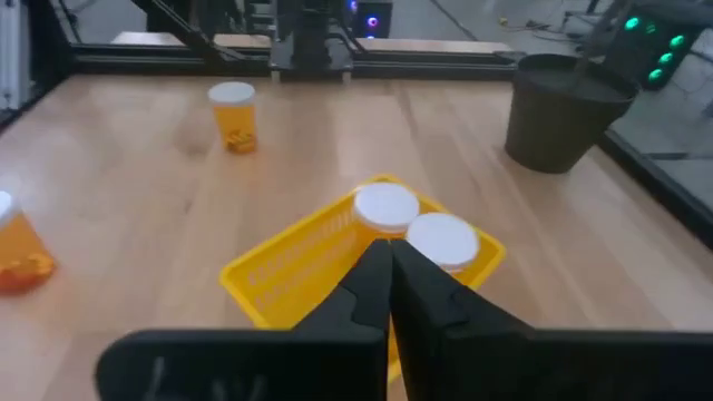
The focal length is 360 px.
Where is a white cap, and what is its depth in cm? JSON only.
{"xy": [441, 235], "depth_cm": 23.6}
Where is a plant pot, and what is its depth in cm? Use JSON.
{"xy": [563, 115], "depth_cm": 35.3}
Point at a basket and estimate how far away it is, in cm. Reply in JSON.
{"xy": [281, 279], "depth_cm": 25.2}
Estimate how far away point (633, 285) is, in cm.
30.2
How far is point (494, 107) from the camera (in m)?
0.531
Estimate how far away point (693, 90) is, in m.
2.741
